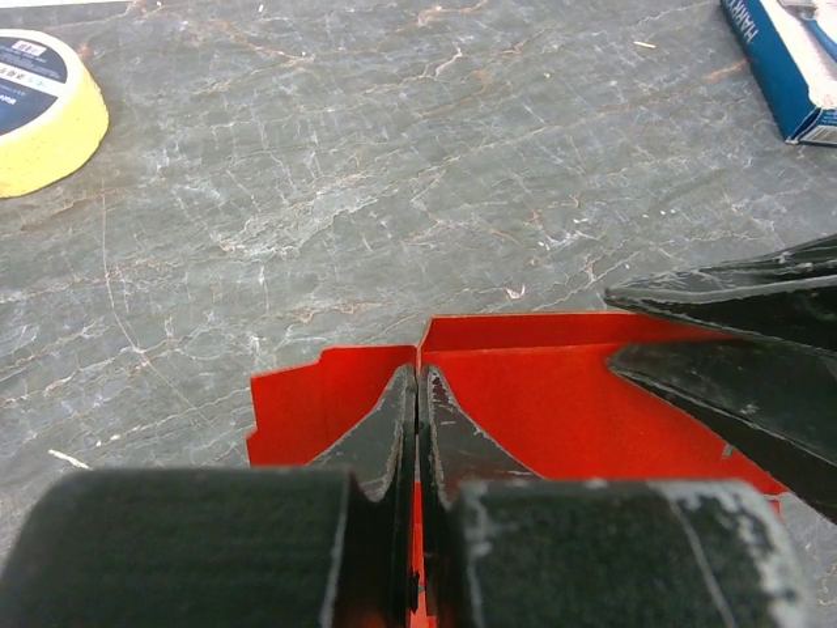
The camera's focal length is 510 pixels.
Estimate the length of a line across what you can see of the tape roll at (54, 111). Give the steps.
True size ≈ 9.1 cm
Edges: (54, 38), (54, 181)
Size in the image = 181 − 38 = 143 px
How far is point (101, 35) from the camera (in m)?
0.385
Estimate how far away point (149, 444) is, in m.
0.238
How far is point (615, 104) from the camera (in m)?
0.385
